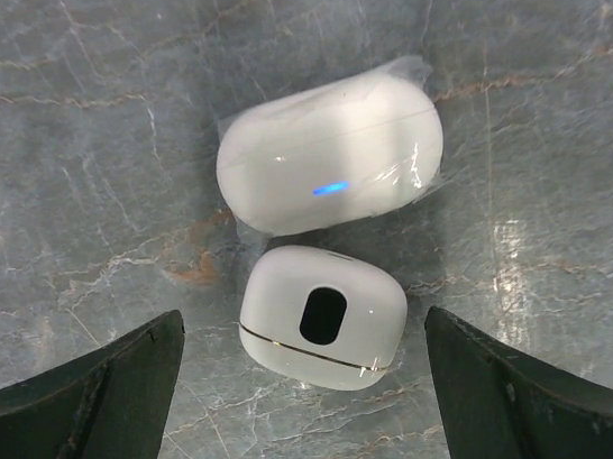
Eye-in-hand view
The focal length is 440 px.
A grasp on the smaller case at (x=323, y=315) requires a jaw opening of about 5.2 cm.
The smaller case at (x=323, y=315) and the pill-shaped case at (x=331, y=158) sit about 4.7 cm from each other.
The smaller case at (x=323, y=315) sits 13.6 cm from the camera.
